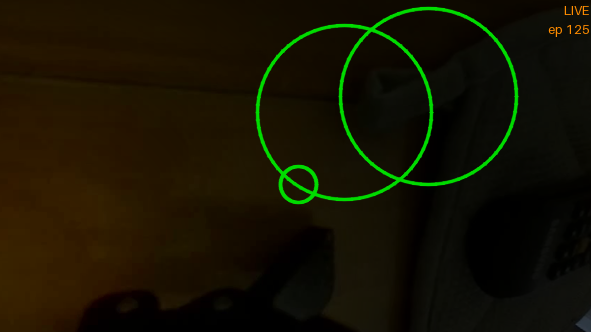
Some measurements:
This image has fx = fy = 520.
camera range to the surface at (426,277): 179mm
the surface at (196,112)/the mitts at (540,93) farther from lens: the mitts at (540,93)
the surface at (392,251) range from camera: 179mm
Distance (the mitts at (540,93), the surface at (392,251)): 74mm
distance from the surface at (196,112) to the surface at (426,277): 106mm
